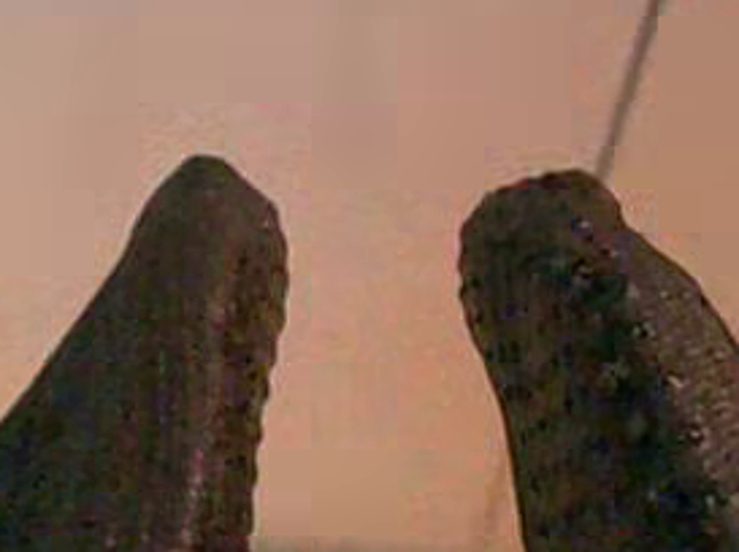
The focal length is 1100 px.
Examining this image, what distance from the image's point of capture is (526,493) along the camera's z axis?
0.290ft

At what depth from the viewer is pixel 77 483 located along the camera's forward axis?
63mm

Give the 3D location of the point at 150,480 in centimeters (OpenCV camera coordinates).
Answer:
(-1.3, 1.1, 6.3)

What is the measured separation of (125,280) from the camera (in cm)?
8.0

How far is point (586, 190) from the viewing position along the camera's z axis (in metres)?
0.094

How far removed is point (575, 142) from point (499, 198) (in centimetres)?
40.1

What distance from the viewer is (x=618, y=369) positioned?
2.93 inches

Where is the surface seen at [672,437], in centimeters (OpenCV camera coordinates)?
(1.8, 1.0, 6.9)

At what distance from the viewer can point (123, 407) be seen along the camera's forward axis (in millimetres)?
67

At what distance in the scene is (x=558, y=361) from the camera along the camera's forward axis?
0.271 ft

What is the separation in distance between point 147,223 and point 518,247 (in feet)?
0.101

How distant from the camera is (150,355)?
7.0 centimetres

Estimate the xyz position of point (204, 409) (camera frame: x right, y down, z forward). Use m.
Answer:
(-0.010, 0.008, 0.068)

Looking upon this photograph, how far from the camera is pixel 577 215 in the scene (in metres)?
0.088
